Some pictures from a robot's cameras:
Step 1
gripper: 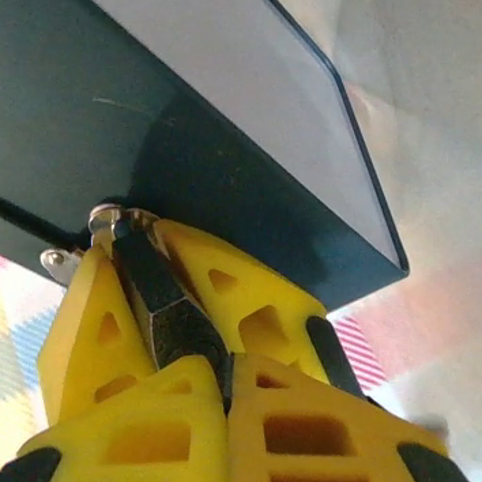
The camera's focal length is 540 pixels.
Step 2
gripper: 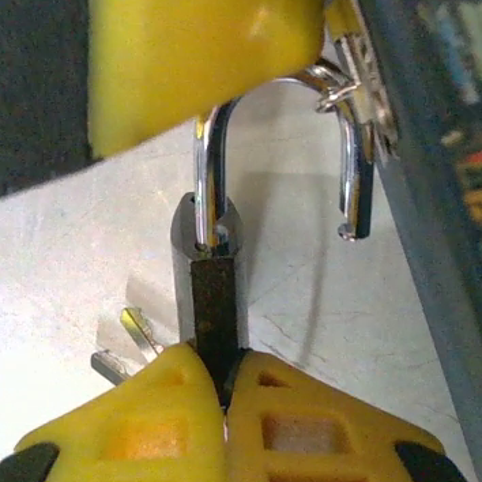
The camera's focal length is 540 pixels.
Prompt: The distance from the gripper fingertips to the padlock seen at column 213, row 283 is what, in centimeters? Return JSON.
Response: {"estimate_cm": 1.9}

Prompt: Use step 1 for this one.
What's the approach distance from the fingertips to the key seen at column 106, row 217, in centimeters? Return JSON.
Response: {"estimate_cm": 3.7}

